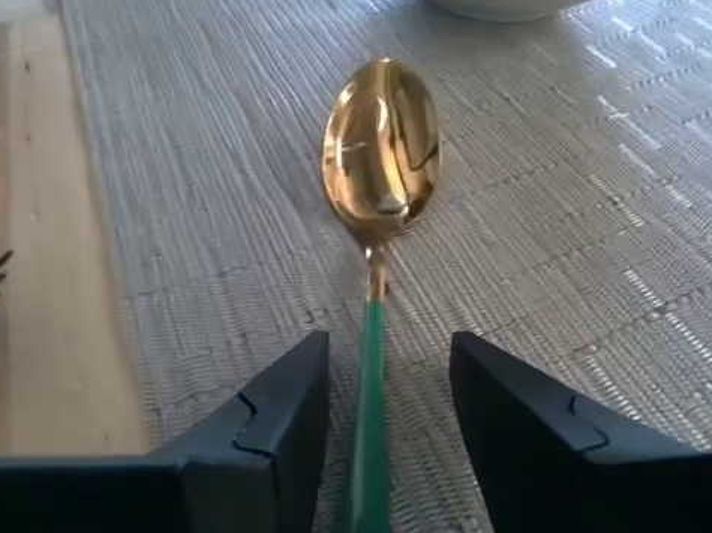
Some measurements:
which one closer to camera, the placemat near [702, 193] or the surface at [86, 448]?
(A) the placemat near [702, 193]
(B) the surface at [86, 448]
B
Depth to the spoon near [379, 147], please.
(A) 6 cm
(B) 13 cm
B
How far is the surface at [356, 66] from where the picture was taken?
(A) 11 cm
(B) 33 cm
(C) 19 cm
C
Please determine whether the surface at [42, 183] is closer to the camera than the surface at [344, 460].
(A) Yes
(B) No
B
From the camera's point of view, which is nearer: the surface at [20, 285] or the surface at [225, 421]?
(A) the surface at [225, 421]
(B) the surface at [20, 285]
A
